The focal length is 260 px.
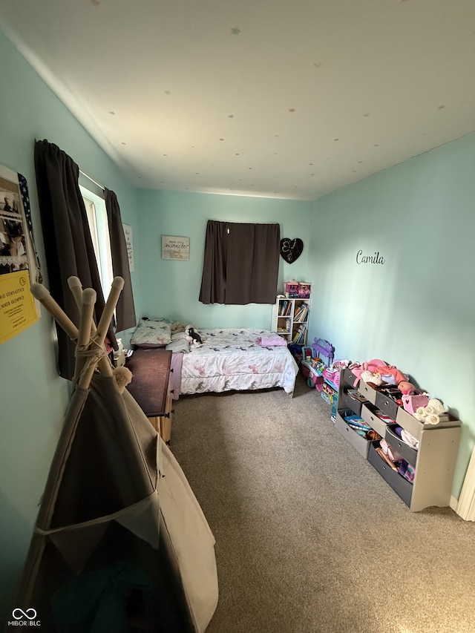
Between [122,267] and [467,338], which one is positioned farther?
[122,267]

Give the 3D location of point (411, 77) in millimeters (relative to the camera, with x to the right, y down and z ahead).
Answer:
(760, -1044, 1115)

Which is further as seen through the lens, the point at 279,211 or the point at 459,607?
the point at 279,211

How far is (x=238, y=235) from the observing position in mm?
3588

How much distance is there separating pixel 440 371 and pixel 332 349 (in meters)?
1.40

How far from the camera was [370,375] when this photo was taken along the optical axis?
2160 millimetres

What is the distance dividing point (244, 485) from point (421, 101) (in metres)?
2.54

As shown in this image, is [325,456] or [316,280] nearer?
[325,456]

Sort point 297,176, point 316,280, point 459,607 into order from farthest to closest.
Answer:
point 316,280 > point 297,176 > point 459,607

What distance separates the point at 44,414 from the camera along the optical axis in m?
1.17

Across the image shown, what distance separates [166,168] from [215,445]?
2.64m

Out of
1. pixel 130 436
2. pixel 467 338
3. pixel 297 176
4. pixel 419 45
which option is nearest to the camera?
pixel 130 436

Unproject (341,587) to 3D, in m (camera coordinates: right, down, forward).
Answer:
(0.52, 1.36, 1.29)

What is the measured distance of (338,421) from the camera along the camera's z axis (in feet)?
8.21

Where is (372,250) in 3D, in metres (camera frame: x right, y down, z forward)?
(1.30, -0.64, 2.46)

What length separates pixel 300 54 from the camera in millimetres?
1017

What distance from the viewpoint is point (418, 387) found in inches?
77.2

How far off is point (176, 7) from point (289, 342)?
11.4ft

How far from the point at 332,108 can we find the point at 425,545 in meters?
2.53

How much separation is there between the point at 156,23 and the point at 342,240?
2.56 metres

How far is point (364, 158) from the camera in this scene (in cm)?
205

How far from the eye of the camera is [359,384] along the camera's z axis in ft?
7.38

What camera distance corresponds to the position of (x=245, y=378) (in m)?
3.03
